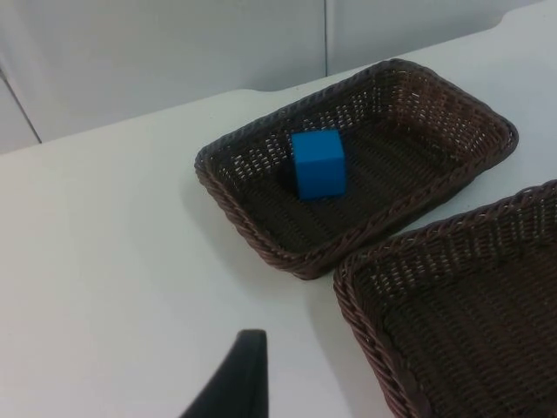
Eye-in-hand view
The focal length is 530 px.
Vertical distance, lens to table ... 0.433m.
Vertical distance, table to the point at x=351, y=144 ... 0.016m.
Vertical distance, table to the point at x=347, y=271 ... 0.063m.
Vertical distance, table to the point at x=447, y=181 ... 0.068m.
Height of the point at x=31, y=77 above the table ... 0.092m.
